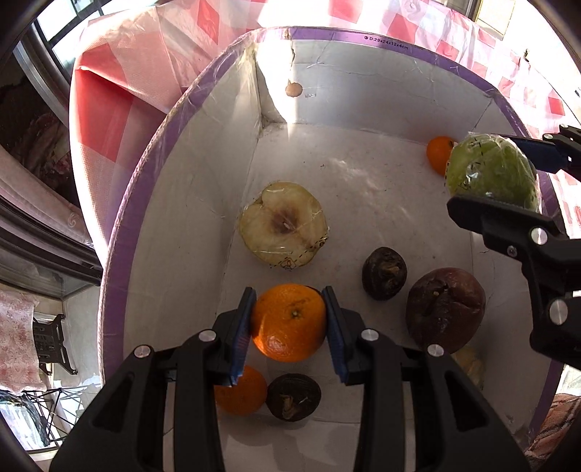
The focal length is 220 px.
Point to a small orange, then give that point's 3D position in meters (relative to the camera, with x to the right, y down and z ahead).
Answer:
(438, 154), at (0.155, -0.087, 0.184)

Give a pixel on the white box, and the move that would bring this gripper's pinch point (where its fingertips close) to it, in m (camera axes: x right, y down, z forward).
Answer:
(203,203), offset (-0.056, -0.058, 0.009)

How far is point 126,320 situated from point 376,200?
208 mm

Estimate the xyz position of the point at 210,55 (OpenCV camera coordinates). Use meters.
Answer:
(-0.083, -0.191, 0.164)

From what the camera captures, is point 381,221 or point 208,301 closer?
point 208,301

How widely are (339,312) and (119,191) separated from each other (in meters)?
0.117

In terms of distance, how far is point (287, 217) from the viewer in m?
0.161

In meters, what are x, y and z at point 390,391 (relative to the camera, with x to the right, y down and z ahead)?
(0.029, 0.044, 0.049)

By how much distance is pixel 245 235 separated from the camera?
0.158m

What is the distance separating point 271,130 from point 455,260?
0.236 metres

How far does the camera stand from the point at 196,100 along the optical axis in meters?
0.103

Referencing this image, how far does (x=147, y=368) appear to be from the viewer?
0.054 meters

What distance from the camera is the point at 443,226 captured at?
0.185 metres

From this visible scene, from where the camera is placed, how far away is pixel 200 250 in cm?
14.2

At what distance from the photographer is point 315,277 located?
0.178 m

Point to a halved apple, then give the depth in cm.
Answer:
(285, 229), 15.9 cm

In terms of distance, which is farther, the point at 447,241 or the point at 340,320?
the point at 447,241

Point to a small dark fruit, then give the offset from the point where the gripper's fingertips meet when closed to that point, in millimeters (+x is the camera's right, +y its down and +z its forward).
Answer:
(293, 398), offset (3, 76, -3)

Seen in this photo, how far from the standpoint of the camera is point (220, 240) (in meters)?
0.171

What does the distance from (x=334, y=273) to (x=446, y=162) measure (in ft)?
0.542

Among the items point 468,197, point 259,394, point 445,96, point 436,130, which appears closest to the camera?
point 468,197
